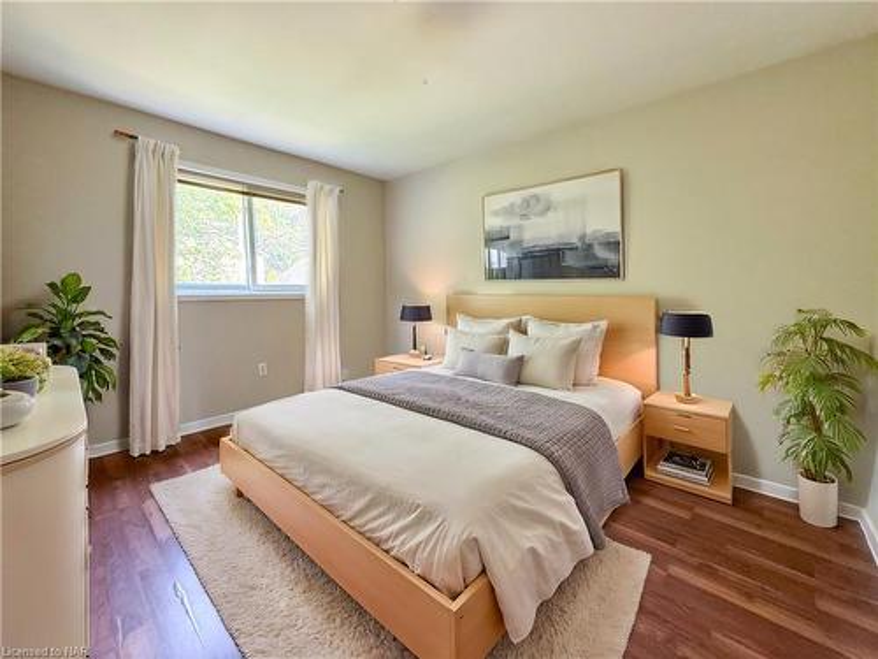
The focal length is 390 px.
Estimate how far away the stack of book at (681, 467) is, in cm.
245.8
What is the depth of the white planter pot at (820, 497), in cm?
206.1
